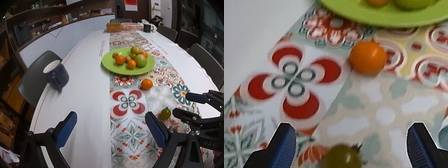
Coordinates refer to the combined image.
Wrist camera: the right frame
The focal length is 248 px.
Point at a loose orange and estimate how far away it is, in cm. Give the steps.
Position in the image: (368, 58)
Edges: (352, 48), (384, 67)
Size in the image = sqrt((384 - 352)**2 + (67 - 48)**2) = 37 px
Actual size ~ 3.5 cm
Depth = focal length * actual size / size in the image = 248 * 3.5 / 37 = 23.5 cm
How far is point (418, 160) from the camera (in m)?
0.099
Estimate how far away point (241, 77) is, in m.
0.248
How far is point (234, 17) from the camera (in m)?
0.321
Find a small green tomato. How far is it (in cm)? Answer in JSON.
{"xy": [342, 161], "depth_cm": 16.3}
